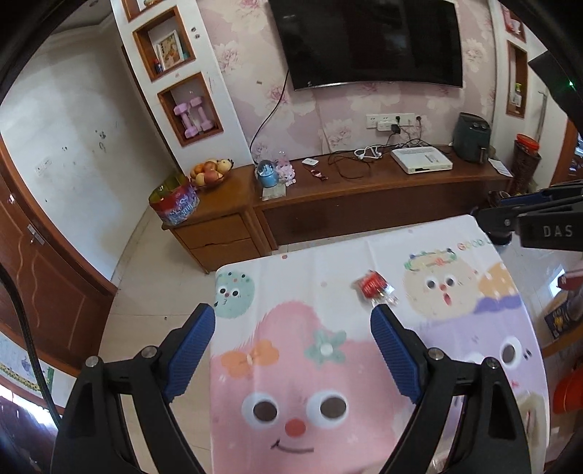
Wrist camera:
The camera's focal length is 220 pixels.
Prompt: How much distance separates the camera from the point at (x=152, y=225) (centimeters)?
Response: 201.6 cm

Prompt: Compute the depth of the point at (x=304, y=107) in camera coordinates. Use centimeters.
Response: 110.3 cm

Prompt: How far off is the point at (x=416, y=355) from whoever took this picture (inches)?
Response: 2.7 in

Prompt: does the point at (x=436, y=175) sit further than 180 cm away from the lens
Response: no

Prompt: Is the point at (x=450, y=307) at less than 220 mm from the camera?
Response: no

